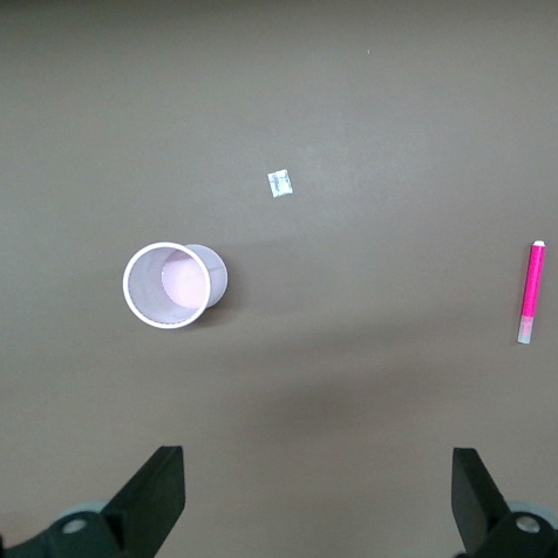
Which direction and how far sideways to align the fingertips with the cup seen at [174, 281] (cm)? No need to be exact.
Left: 20 centimetres.
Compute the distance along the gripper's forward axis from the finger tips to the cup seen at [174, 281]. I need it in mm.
392 millimetres.
